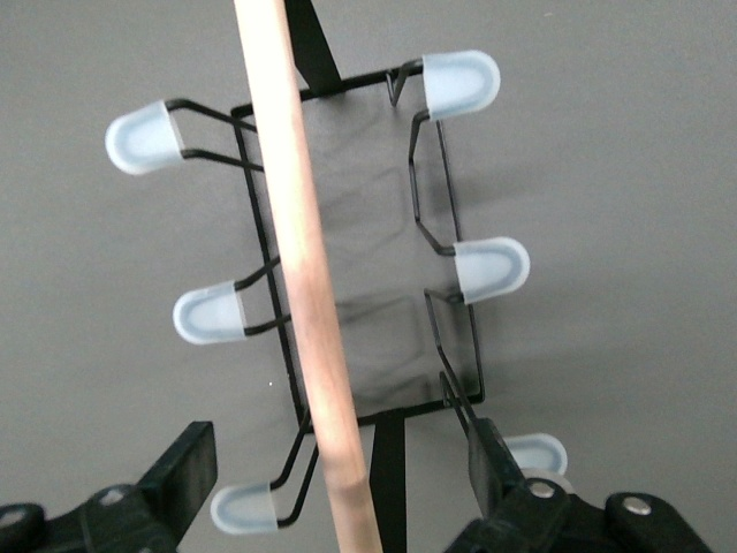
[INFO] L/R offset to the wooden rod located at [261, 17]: 0.019 m left
